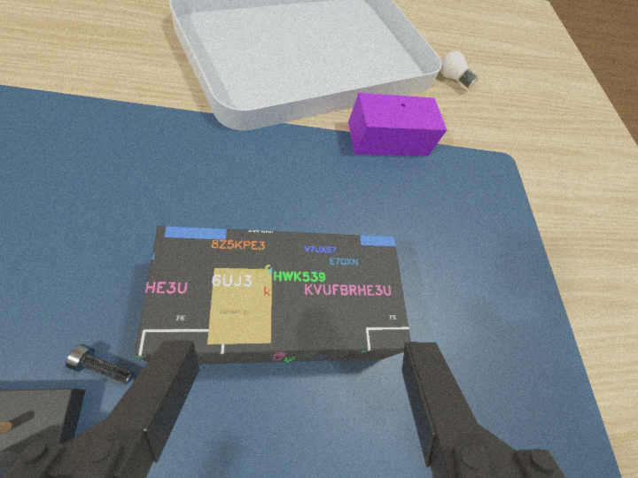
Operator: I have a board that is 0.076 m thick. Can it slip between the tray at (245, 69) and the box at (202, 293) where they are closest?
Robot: Yes
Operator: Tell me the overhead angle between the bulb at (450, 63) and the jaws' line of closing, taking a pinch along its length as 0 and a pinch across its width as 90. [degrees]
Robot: About 49 degrees
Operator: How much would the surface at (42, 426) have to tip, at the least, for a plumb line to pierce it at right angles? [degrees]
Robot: About 0 degrees
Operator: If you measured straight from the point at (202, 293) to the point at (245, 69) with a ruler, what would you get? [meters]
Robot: About 0.264 m
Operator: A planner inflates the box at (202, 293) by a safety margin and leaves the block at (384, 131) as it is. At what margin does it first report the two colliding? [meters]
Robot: About 0.116 m
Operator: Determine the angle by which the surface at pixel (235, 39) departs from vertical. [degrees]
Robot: About 90 degrees
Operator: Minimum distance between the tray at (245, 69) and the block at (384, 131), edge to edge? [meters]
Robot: About 0.017 m
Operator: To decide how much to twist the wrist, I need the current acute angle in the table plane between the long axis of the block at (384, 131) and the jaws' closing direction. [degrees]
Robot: About 8 degrees
